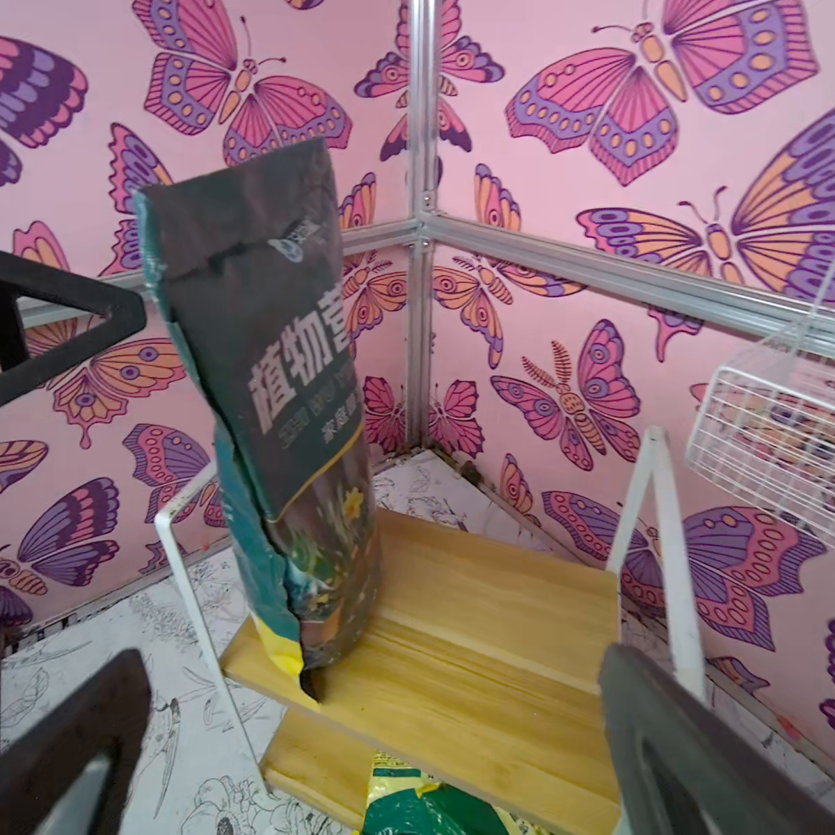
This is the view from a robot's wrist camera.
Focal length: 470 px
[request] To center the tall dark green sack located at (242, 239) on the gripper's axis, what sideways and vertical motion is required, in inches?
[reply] 2.4 in to the left, 2.3 in up
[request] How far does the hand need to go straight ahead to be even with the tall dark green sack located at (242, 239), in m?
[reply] 0.156 m
